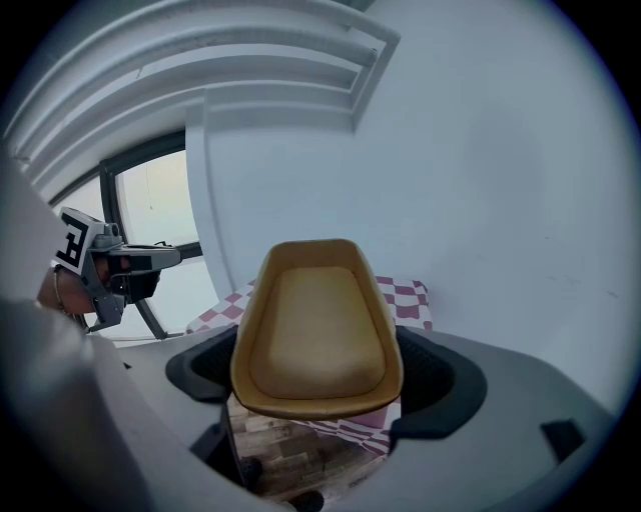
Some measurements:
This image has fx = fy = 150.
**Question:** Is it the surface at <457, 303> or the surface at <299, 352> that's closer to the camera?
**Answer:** The surface at <299, 352>

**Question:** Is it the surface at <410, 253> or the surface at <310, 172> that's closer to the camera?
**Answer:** The surface at <410, 253>

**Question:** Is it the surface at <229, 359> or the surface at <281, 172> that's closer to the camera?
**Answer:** The surface at <229, 359>

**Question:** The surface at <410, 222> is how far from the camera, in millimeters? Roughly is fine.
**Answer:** About 665 millimeters

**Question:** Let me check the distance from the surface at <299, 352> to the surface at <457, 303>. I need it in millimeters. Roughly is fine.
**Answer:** About 701 millimeters

